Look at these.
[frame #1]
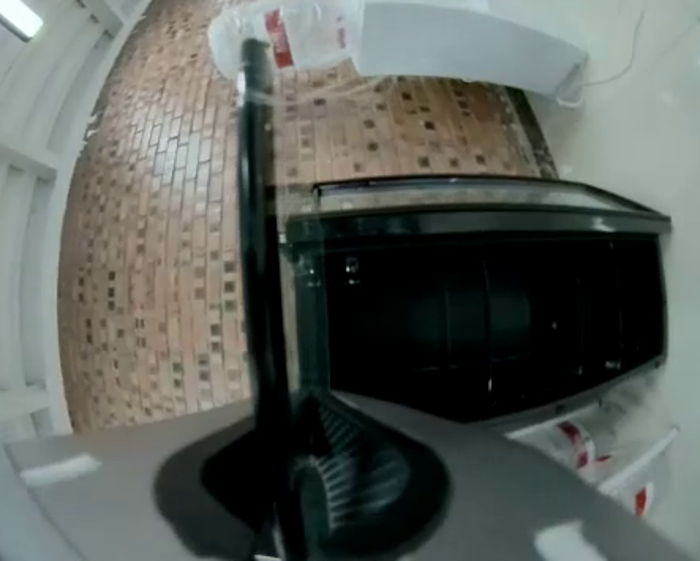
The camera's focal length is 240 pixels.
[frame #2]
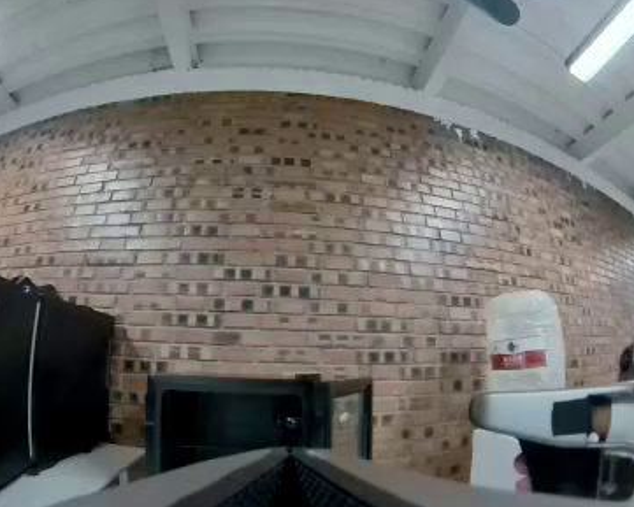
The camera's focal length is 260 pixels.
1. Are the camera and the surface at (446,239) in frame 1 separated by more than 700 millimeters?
No.
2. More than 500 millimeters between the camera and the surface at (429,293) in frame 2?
Yes.
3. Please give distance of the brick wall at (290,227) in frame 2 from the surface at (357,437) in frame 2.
That's roughly 802 millimeters.
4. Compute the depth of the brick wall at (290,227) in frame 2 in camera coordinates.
It's roughly 1072 millimeters from the lens.
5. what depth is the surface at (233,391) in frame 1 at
About 713 millimeters from the camera.
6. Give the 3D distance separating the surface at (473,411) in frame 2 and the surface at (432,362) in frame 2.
About 945 millimeters, straight-line.
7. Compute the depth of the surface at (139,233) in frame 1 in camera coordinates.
Approximately 739 millimeters.
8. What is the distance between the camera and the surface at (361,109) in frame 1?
Roughly 821 millimeters from the viewpoint.
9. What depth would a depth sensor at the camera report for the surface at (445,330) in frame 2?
1031 millimeters, roughly.
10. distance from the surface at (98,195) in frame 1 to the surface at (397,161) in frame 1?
My estimate is 1389 millimeters.
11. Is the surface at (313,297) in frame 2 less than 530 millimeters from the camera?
No.
